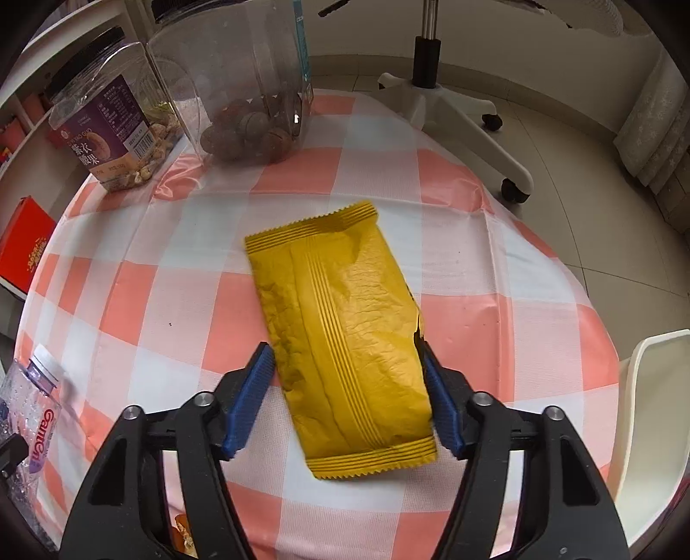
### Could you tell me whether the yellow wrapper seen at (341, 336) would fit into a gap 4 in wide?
yes

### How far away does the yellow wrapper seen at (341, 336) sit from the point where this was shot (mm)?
101 mm

